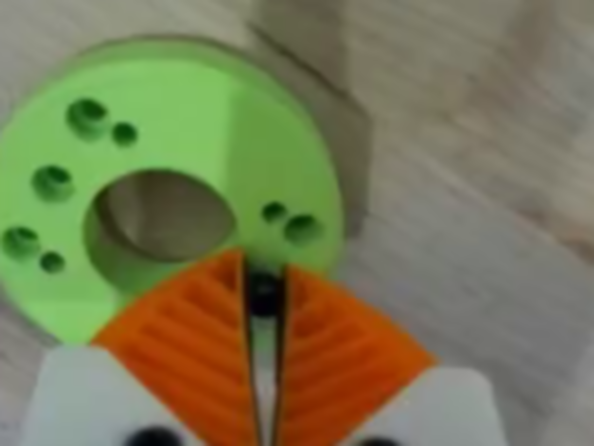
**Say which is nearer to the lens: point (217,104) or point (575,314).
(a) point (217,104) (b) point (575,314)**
a

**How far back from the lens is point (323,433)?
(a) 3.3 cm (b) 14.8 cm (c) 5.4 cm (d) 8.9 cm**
b

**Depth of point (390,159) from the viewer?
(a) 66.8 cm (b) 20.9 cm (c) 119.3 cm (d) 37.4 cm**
b

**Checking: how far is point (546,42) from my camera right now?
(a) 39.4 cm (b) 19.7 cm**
b

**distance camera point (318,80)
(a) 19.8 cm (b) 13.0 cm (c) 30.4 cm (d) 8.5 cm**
a

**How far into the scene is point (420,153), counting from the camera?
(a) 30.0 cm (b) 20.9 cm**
b

